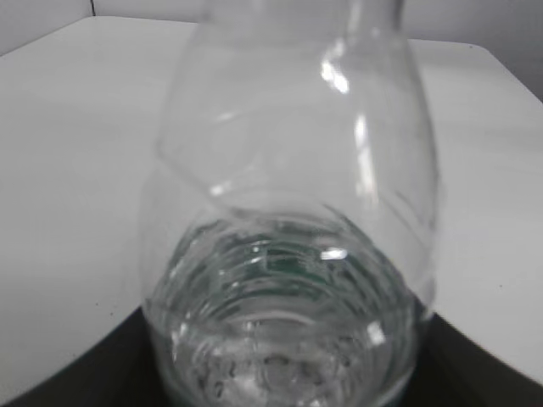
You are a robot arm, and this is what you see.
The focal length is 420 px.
Is point <472, 104> out past 20 cm from the camera?

Yes.

Is point <417, 154> out past 20 cm from the camera?

Yes.

Is point <52, 175> out past 12 cm from the camera?

Yes.

Is point <480, 116> out past 20 cm from the camera?

Yes.

Is point <131, 159> out past 20 cm from the camera?

Yes.

